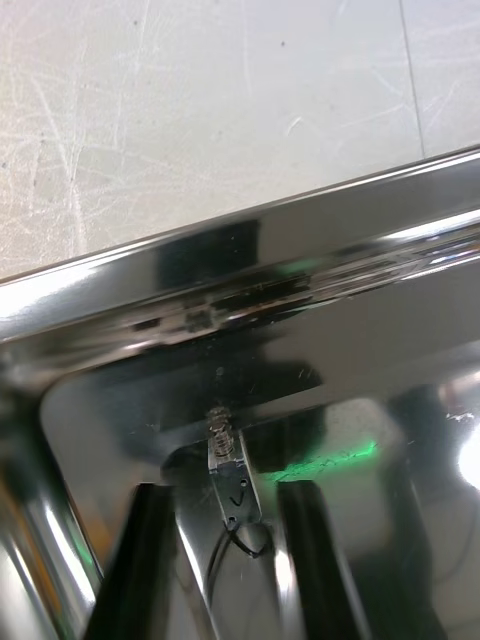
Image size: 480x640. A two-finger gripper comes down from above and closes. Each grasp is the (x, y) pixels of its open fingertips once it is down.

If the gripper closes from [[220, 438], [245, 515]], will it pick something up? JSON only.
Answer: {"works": false, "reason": "slips"}

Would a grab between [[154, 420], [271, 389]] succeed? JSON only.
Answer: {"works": false, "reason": "misses"}

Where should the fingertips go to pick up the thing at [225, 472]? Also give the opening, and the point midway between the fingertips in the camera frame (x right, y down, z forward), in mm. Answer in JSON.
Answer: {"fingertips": [[178, 497], [291, 467]], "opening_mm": 34, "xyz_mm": [1, 51, 116]}

